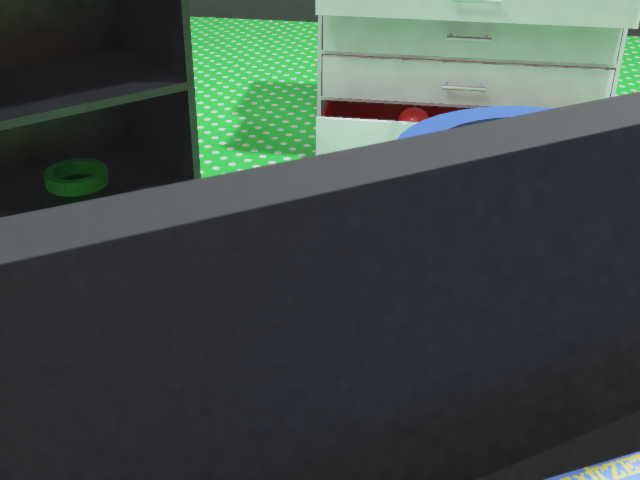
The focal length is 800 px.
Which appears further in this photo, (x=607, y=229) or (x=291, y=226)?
(x=607, y=229)

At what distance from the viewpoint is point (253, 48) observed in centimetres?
282.1

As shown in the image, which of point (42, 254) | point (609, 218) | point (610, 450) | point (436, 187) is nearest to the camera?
point (42, 254)

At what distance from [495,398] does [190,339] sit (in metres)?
0.07

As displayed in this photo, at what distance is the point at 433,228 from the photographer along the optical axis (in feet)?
0.41

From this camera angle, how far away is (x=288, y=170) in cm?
11.8

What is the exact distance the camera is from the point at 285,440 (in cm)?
13.0

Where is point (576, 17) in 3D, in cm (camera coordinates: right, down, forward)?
(54.4, -47.2, 169.9)

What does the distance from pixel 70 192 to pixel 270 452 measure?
1284 mm

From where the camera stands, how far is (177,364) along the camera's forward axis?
4.45 inches

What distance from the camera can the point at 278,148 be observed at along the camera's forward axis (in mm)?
2041

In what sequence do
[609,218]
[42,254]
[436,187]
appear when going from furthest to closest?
[609,218], [436,187], [42,254]

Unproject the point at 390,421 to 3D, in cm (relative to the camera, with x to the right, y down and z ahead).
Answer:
(1.2, 3.2, 14.1)

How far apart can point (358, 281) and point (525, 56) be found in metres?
1.88

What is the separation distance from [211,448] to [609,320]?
83 mm

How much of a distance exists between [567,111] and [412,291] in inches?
1.73

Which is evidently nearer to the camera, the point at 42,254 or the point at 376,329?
the point at 42,254

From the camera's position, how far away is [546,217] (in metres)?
0.14

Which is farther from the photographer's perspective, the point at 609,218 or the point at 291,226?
the point at 609,218

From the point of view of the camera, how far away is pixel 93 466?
11.4cm

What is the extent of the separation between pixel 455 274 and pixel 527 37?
1.85 metres

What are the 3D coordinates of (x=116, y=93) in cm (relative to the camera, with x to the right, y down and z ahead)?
(-31.6, -22.7, 124.3)

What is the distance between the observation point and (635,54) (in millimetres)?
2802
